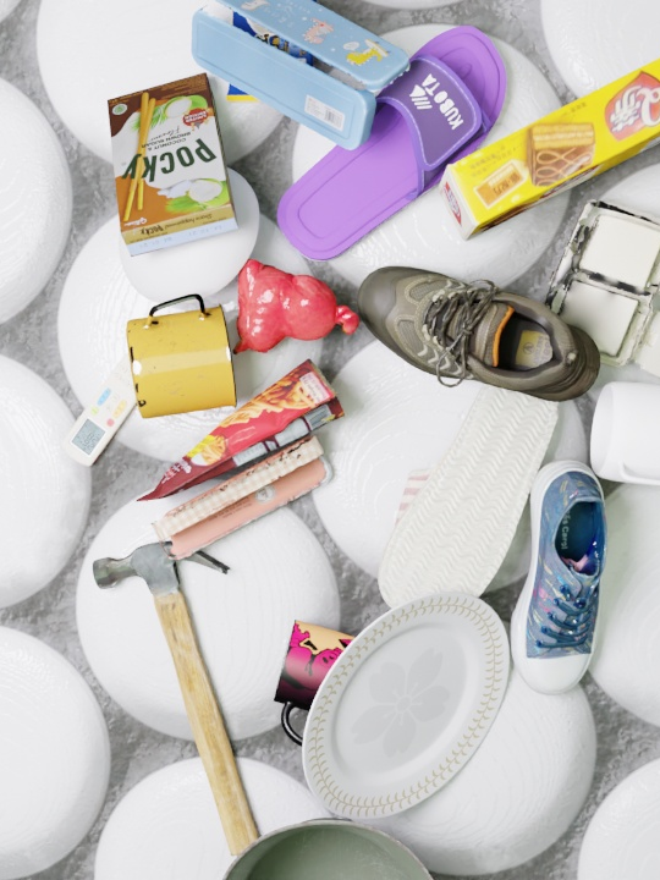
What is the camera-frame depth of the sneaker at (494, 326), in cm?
101.7
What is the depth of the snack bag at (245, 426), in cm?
106.6
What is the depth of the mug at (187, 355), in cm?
106.2
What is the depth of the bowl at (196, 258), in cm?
106.9
